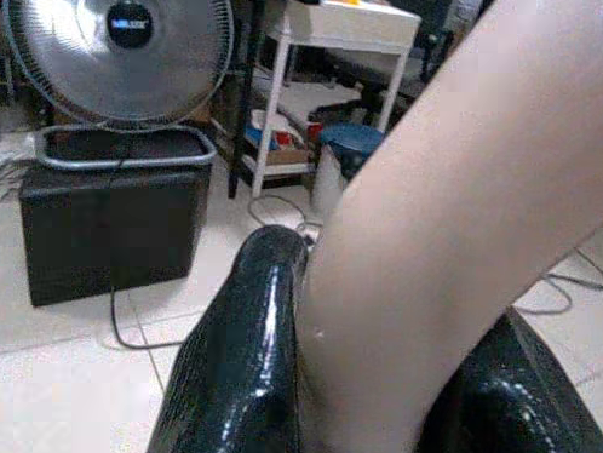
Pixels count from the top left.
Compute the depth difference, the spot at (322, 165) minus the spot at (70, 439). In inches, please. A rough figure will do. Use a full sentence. The additional distance from the camera to the spot at (322, 165), beyond the spot at (70, 439), is 25 inches.
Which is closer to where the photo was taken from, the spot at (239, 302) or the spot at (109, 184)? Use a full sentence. Measured from the camera, the closer of the spot at (239, 302) and the spot at (109, 184) is the spot at (239, 302).
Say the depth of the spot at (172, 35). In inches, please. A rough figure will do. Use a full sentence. The spot at (172, 35) appears at a camera distance of 38 inches.
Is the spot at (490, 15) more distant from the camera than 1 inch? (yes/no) Yes
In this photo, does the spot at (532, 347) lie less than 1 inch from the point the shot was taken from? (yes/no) No
